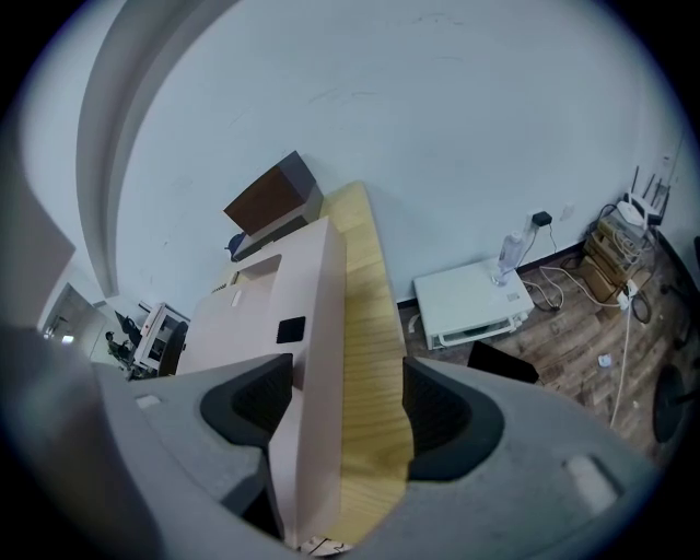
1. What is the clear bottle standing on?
The clear bottle is standing on a low white box-like unit near the wall.
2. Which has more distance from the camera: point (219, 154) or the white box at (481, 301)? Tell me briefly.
The white box at (481, 301), by depth.
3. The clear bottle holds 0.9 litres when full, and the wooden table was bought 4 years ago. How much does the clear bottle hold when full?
The clear bottle holds 0.9 litres when full.
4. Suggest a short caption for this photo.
Gripper over a wooden table by a white wall
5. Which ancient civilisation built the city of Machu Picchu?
The Inca
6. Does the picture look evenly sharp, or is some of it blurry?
Somewhat soft, blurrier near the edges
